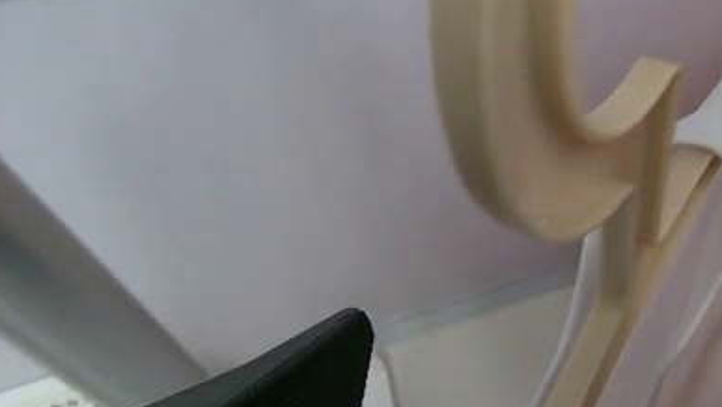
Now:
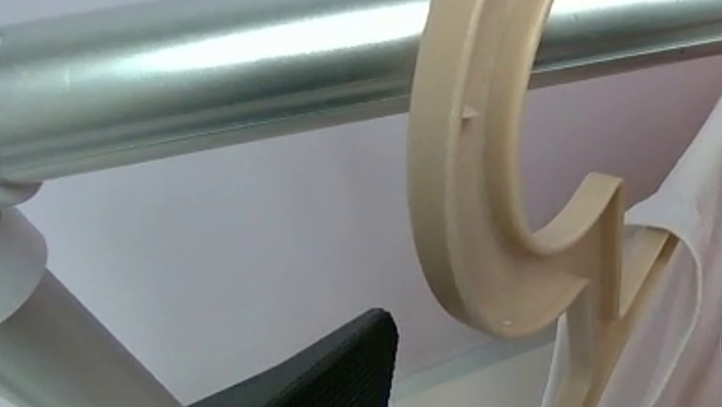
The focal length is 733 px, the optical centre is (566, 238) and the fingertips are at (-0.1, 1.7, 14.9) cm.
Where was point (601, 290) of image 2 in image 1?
[641, 206]
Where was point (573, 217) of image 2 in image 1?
[623, 104]
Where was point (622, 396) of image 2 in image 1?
[651, 333]
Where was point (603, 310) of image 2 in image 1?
[640, 232]
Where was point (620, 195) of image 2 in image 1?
[676, 84]
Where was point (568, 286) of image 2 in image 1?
[611, 190]
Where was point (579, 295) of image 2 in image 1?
[621, 205]
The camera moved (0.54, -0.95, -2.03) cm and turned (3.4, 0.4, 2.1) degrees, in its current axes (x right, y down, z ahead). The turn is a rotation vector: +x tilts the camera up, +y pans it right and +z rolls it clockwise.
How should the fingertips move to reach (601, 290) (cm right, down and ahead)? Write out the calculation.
Same point in image 1: (641, 206)
Lens distortion: small
With the camera's turn undone = (641, 206) rotated by (-3.4, -0.4, -2.1) degrees = (635, 247)
Shift in y = 247 - 290 = -43 px
Pixels from centre = 247 - 238 = 9 px
Depth = (focal length × move down - pixels from centre × move ahead) / shift = (733 × (-0.95) - 9 × (-2.03)) / (-43) = (-696.35 - (-18.27)) / (-43) = -678.08 / (-43) = 15.8 cm
Right of the camera = (x - centre x) × depth / focal length = (601 - 566) × 15.8 / 733 = 0.8 cm
Down from the camera = (y - centre y) × depth / focal length = (290 - 238) × 15.8 / 733 = 1.1 cm
From the fingertips = (right, down, depth) - fingertips = (0.8, 1.1, 15.8) - (-0.1, 1.7, 14.9) = (0.9, -0.6, 0.9) cm
Between the fingers? maybe
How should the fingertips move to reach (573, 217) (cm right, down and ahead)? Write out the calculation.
Same point in image 1: (623, 104)
Lens distortion: small
With the camera's turn undone = (623, 104) rotated by (-3.4, -0.4, -2.1) degrees = (613, 147)
Shift in y = 147 - 217 = -70 px
Pixels from centre = 147 - 238 = -91 px
Depth = (focal length × move down - pixels from centre × move ahead) / shift = (733 × (-0.95) - (-91) × (-2.03)) / (-70) = (-696.35 - 184.73) / (-70) = -881.08 / (-70) = 12.6 cm
Right of the camera = (x - centre x) × depth / focal length = (573 - 566) × 12.6 / 733 = 0.1 cm
Down from the camera = (y - centre y) × depth / focal length = (217 - 238) × 12.6 / 733 = -0.4 cm
From the fingertips = (right, down, depth) - fingertips = (0.1, -0.4, 12.6) - (-0.1, 1.7, 14.9) = (0.2, -2.1, -2.3) cm
Between the fingers? no
